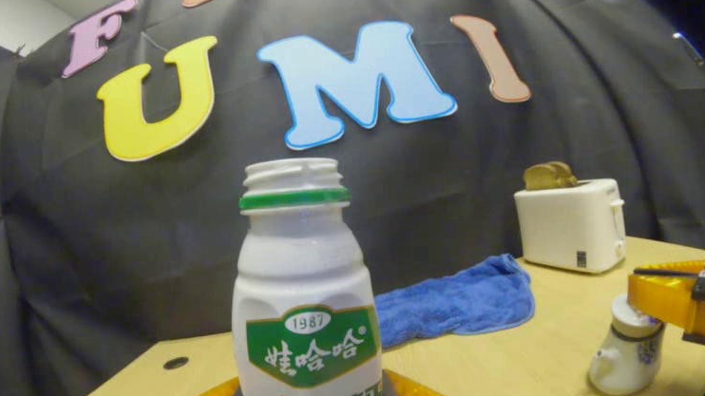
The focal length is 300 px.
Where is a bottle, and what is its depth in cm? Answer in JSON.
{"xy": [304, 322], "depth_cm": 9.0}
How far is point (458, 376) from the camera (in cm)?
30.0
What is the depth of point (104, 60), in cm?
61.1
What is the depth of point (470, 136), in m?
0.566
